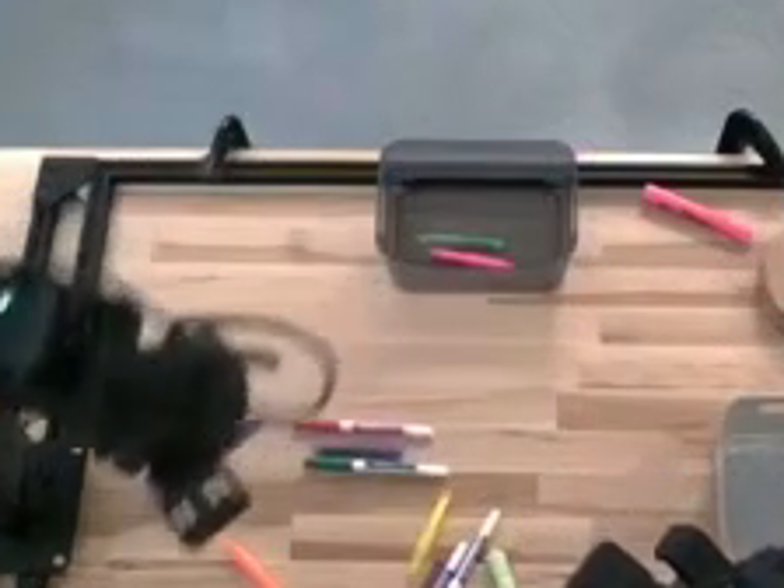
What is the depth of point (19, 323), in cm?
62.6
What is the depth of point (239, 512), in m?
0.76
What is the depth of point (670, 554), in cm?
82.3
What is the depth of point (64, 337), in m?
0.65
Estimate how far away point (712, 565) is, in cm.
83.0
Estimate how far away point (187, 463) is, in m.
0.79
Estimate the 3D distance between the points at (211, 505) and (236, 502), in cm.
1.7
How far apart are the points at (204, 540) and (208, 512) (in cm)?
2.0
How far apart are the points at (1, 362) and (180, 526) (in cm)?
18.5
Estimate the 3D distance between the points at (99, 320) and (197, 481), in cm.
14.3
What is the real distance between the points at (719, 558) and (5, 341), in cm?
51.7
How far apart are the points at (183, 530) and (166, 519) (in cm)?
1.7
